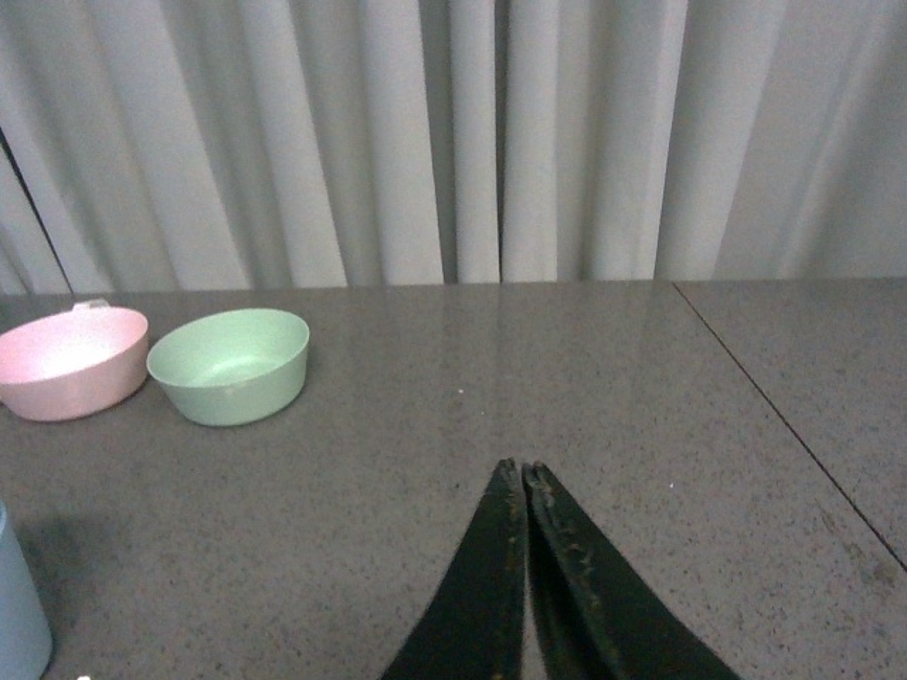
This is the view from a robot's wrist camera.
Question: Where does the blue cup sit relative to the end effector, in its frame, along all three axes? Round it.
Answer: 19 cm left, 16 cm down, 7 cm forward.

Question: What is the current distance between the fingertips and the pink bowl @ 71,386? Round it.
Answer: 41 cm.

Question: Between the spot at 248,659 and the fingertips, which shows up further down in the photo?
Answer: The spot at 248,659.

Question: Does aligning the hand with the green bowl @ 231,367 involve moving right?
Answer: No.

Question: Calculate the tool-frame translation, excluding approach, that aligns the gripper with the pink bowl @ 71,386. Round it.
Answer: 28 cm left, 16 cm down.

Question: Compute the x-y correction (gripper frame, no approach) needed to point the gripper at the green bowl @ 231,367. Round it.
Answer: 20 cm left, 19 cm down.

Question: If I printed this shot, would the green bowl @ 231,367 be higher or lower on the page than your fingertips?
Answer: Higher.

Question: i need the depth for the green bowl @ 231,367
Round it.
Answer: 48 cm.

